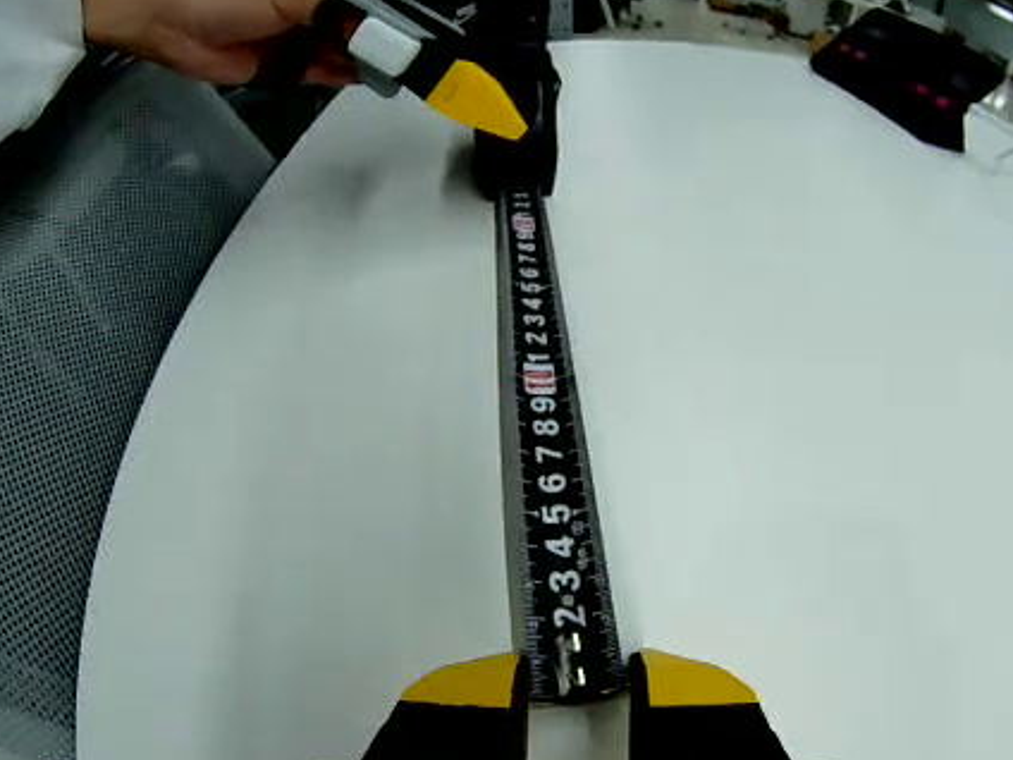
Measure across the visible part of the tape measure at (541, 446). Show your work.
True size ~ 2.4 cm
Edges: (505, 453), (583, 440)
Size in pixels = sqrt((583 - 505)**2 + (453 - 440)**2) = 79 px
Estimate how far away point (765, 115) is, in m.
0.33
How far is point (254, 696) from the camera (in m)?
0.11
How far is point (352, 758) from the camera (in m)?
0.11
